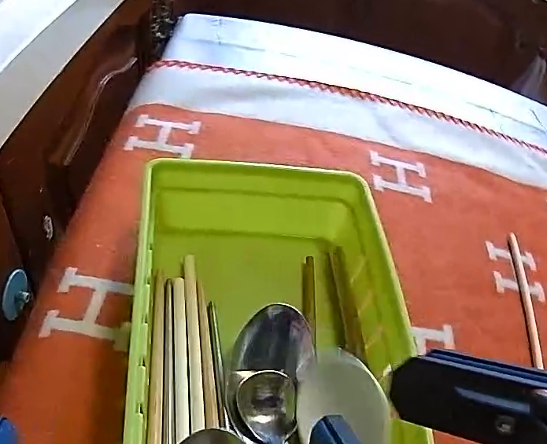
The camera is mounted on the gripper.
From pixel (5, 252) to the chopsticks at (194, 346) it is 15.2 cm.
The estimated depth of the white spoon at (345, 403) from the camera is 18.7 cm.
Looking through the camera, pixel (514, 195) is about 37.7 cm away.
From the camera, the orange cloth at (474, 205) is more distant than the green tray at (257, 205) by 8.7 cm.
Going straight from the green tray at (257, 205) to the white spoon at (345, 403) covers 12.0 cm.
